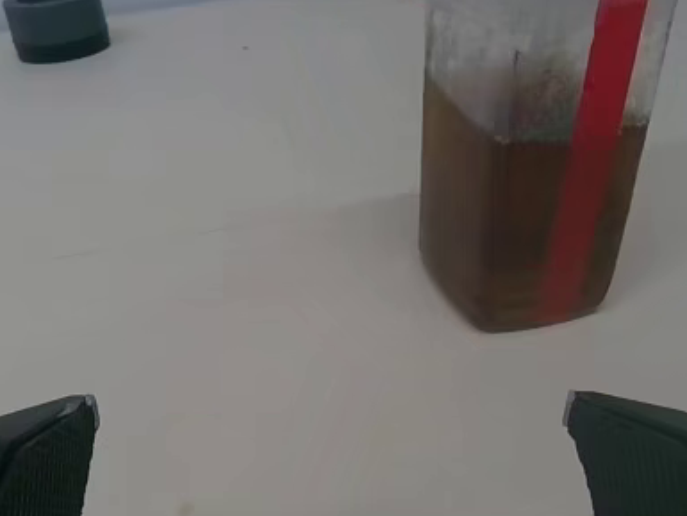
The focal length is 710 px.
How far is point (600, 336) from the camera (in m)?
0.199
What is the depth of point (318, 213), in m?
0.270
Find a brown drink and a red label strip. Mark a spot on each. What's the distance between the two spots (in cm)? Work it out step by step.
Brown drink: pixel (491, 190), depth ≈ 18.3 cm
Red label strip: pixel (571, 225), depth ≈ 18.7 cm
Offset in the image plane ≈ 2.4 cm
Depth offset = 18.7 − 18.3 = 0.4 cm
Total distance = √(offset in the image plane² + depth offset²) = √(2.4² + 0.4²) = 2.4 cm
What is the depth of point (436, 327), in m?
0.209
